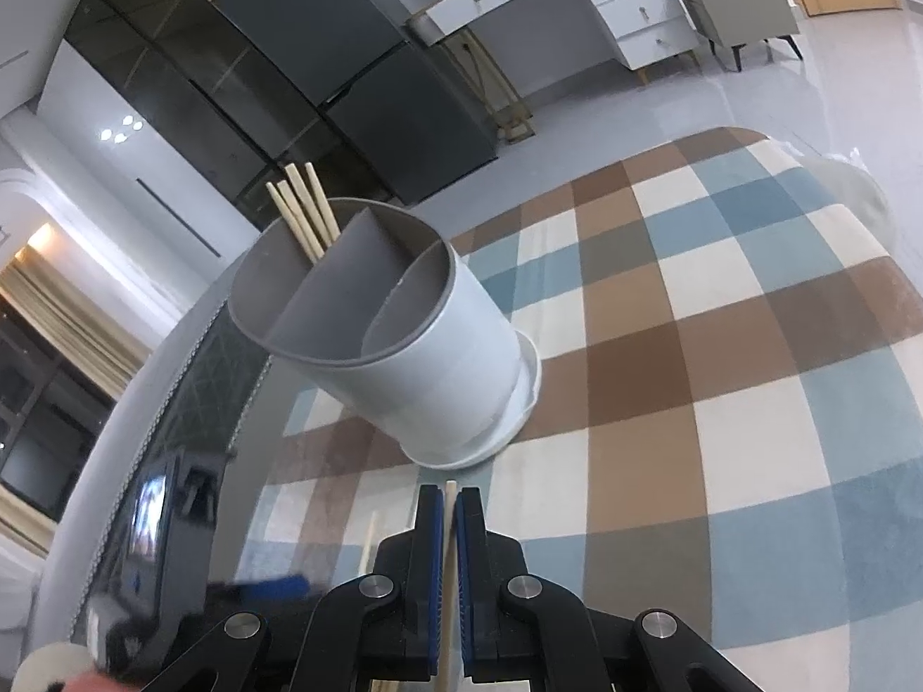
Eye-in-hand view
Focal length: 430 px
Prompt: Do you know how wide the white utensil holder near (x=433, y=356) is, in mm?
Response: 104 mm

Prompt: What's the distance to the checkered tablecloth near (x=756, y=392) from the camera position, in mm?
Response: 184 mm

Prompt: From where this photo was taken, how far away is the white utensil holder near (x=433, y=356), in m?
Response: 0.214 m

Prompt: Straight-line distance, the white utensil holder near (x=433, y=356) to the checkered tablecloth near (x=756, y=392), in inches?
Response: 6.7 in

